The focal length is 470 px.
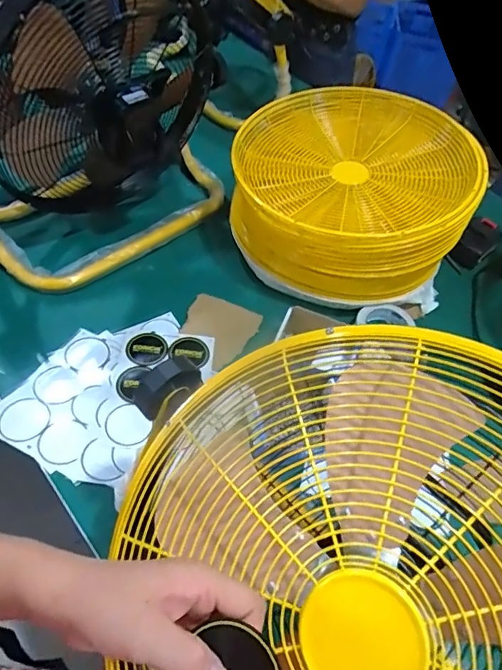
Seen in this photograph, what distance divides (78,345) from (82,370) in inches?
2.10

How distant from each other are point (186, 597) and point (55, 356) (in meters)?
0.58

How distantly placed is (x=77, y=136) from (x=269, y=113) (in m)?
0.38

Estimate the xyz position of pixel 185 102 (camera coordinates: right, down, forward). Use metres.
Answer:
(-0.127, -0.454, 0.917)

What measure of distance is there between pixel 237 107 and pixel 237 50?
19.4cm

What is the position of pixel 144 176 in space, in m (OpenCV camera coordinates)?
(-0.222, -0.332, 0.979)

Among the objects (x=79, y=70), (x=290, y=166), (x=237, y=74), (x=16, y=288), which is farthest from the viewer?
(x=237, y=74)

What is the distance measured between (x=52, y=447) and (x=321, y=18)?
4.190ft

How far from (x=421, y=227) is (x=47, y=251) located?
68.3 centimetres

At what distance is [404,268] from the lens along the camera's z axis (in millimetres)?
787

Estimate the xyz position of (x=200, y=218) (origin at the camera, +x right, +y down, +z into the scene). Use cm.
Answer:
(-10.5, -24.4, 98.3)

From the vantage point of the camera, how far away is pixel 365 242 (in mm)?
743

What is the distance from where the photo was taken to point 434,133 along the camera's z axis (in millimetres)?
876

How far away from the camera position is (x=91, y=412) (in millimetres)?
698

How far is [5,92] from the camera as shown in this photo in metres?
0.64

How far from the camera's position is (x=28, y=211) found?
92.0 centimetres

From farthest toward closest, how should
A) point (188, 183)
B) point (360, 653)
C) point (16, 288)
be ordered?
point (188, 183)
point (16, 288)
point (360, 653)

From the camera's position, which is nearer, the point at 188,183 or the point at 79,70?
the point at 79,70

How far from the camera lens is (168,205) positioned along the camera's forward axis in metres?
1.04

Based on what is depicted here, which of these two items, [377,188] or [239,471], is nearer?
[239,471]

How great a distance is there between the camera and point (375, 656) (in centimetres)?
30.6

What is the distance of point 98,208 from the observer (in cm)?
96.3
